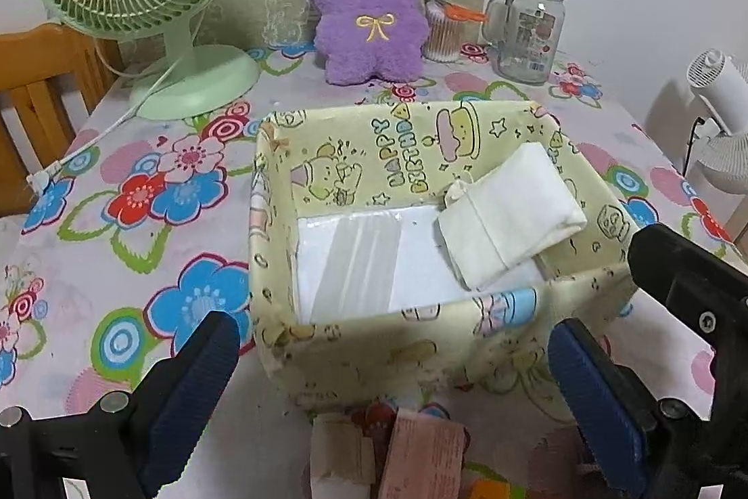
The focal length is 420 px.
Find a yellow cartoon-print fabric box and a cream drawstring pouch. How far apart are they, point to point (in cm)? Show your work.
Yellow cartoon-print fabric box: pixel (432, 342), depth ≈ 15.7 cm
Cream drawstring pouch: pixel (510, 219), depth ≈ 25.0 cm
Offset in the image plane ≈ 7.3 cm
Depth offset = 25.0 - 15.7 = 9.3 cm
Distance = √(offset in the image plane² + depth offset²) = √(7.3² + 9.3²) = 11.8 cm
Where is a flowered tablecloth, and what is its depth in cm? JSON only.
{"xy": [117, 242], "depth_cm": 28.7}
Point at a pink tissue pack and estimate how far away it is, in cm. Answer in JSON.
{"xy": [417, 492], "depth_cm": 17.1}
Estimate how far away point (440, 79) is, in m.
0.510
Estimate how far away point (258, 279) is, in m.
0.162
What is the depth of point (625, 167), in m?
0.403
